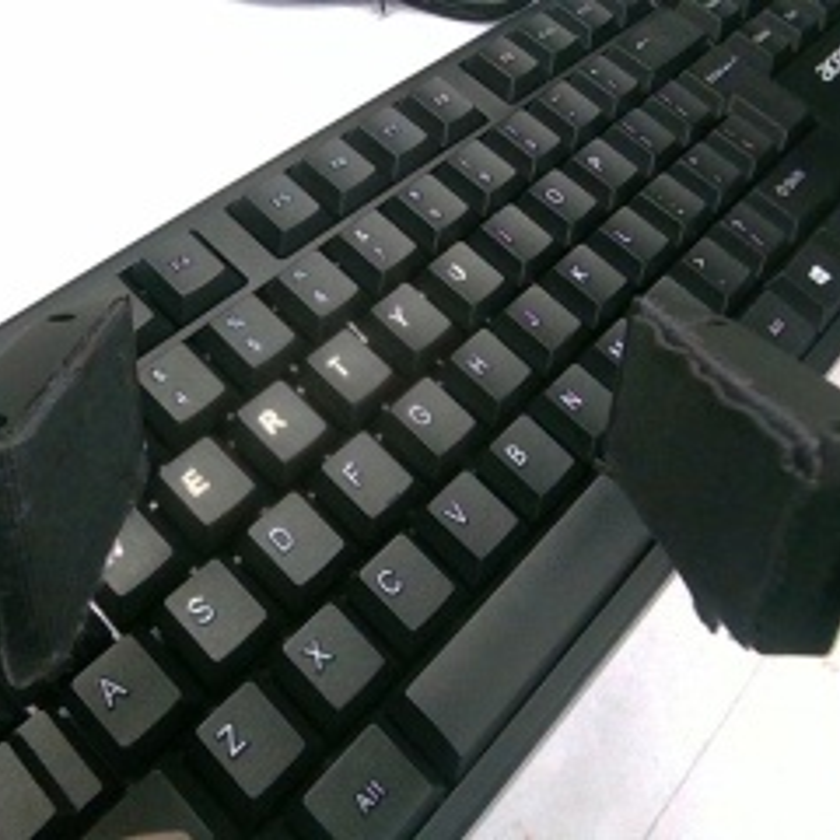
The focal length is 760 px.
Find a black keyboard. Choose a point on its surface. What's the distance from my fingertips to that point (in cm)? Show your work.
Where the fingertips would meet: at (359, 387), depth: about 10.8 cm
Black keyboard: at (390, 568), depth: about 13.7 cm
Ahead = object depth - fingertip depth = 13.7 - 10.8 = 2.9 cm
Right of the fingertips: about 0.7 cm
Down from the fingertips: about 3.1 cm
Distance = sqrt(ahead^2 + right^2 + down^2) = sqrt(2.9^2 + 0.7^2 + 3.1^2) = 4.3 cm
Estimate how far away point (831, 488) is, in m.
0.074
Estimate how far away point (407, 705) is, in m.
0.128
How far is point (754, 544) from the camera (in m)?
0.081
